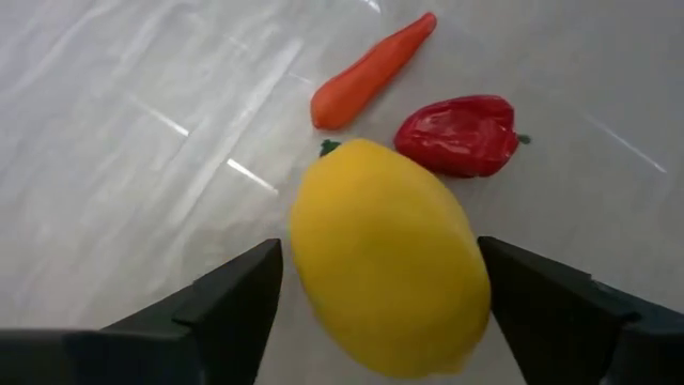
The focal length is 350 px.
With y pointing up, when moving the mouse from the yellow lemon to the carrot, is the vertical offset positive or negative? Positive
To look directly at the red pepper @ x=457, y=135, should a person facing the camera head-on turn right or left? Left
